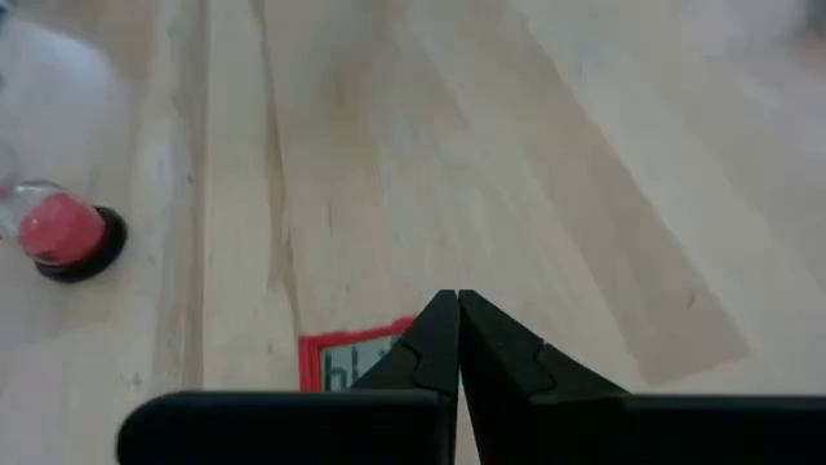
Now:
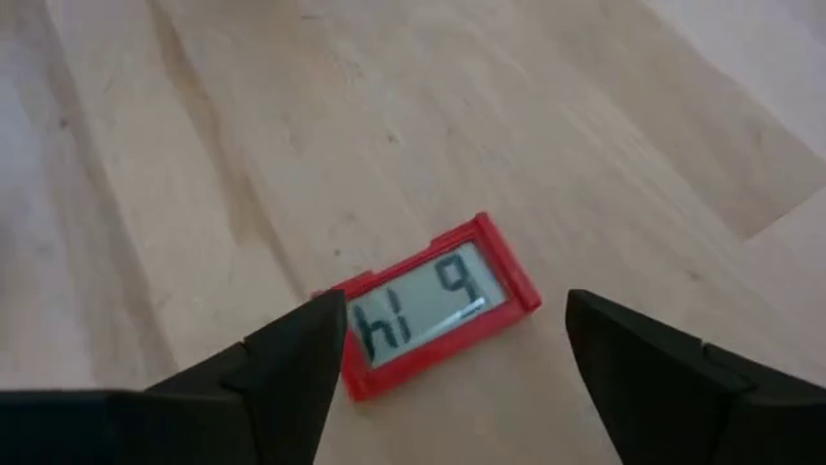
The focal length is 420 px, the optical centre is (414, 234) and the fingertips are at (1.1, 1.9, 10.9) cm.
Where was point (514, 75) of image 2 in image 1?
[505, 212]
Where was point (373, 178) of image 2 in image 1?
[374, 264]
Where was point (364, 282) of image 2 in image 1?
[339, 337]
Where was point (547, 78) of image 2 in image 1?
[530, 220]
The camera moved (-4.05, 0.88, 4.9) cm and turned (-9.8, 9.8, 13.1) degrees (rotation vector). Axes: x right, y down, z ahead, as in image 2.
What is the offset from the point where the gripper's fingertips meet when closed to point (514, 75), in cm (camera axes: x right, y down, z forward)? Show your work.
Same point in image 1: (505, 212)
Lens distortion: small
With the camera's turn undone = (505, 212) rotated by (9.8, -9.8, -13.1) degrees = (418, 128)
Parallax in x = 418 - 514 = -96 px
Pixels from centre = 418 - 414 = 4 px
Depth = (focal length * move right - pixels from centre * move ahead) / parallax = (420 * (-4.05) - 4 * 4.9) / (-96) = (-1701 - 19.6) / (-96) = -1720.6 / (-96) = 17.9 cm
Right of the camera = (x - centre x) * depth / focal length = (514 - 414) * 17.9 / 420 = 4.3 cm
Down from the camera = (y - centre y) * depth / focal length = (75 - 234) * 17.9 / 420 = -6.8 cm
Offset = (right, down, depth) - fingertips = (4.3, -6.8, 17.9) - (1.1, 1.9, 10.9) = (3.2, -8.7, 7.0) cm
Between the fingers? no
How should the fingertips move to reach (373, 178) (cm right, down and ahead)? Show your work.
Same point in image 1: (374, 264)
Lens distortion: small
With the camera's turn undone = (374, 264) rotated by (9.8, -9.8, -13.1) degrees = (300, 209)
Parallax in x = 300 - 373 = -73 px
Pixels from centre = 300 - 414 = -114 px
Depth = (focal length * move right - pixels from centre * move ahead) / parallax = (420 * (-4.05) - (-114) * 4.9) / (-73) = (-1701 - (-558.6)) / (-73) = -1142.4 / (-73) = 15.6 cm
Right of the camera = (x - centre x) * depth / focal length = (373 - 414) * 15.6 / 420 = -1.5 cm
Down from the camera = (y - centre y) * depth / focal length = (178 - 234) * 15.6 / 420 = -2.1 cm
Offset = (right, down, depth) - fingertips = (-1.5, -2.1, 15.6) - (1.1, 1.9, 10.9) = (-2.6, -4.0, 4.7) cm
Between the fingers? no
